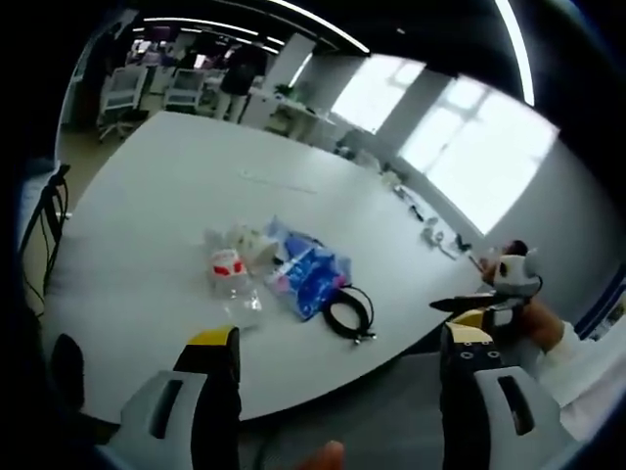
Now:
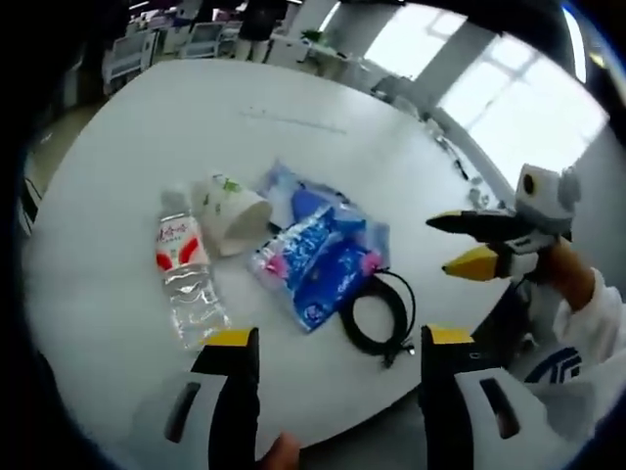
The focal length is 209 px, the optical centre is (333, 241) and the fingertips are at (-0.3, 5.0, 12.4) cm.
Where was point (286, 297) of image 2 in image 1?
[289, 301]
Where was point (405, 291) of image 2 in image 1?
[364, 298]
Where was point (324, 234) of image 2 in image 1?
[309, 264]
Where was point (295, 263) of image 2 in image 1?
[294, 281]
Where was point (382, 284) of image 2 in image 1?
[347, 295]
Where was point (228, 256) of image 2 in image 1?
[253, 275]
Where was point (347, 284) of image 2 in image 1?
[325, 294]
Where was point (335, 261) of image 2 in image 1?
[317, 280]
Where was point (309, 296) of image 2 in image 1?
[304, 300]
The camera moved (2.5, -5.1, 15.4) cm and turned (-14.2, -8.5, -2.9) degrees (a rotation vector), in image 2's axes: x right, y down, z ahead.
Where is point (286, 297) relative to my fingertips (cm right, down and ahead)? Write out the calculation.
Match in image 1: (289, 301)
Lens distortion: small
Corrected for the turn = (289, 301) rotated by (14.2, 8.5, 2.9) degrees = (320, 246)
Shift in y = 246 - 297 = -51 px
Pixels from centre = 246 - 241 = 5 px
Depth = (focal length * move down - pixels from centre * move ahead) / shift = (209 * (-5.1) - 5 * 15.4) / (-51) = (-1065.9 - 77) / (-51) = -1142.9 / (-51) = 22.4 cm
Right of the camera: about -5.3 cm
Down from the camera: about 6.2 cm
Offset = (right, down, depth) - fingertips = (-5.3, 6.2, 22.4) - (-0.3, 5.0, 12.4) = (-5.0, 1.2, 10.0) cm
Between the fingers? no
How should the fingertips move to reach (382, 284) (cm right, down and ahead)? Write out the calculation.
Match in image 1: (347, 295)
Lens distortion: small
Corrected for the turn = (347, 295) rotated by (14.2, 8.5, 2.9) degrees = (376, 244)
Shift in y = 244 - 284 = -40 px
Pixels from centre = 244 - 241 = 3 px
Depth = (focal length * move down - pixels from centre * move ahead) / shift = (209 * (-5.1) - 3 * 15.4) / (-40) = (-1065.9 - 46.2) / (-40) = -1112.1 / (-40) = 27.8 cm
Right of the camera: about 6.9 cm
Down from the camera: about 5.9 cm
Offset = (right, down, depth) - fingertips = (6.9, 5.9, 27.8) - (-0.3, 5.0, 12.4) = (7.2, 0.9, 15.4) cm
Between the fingers? no
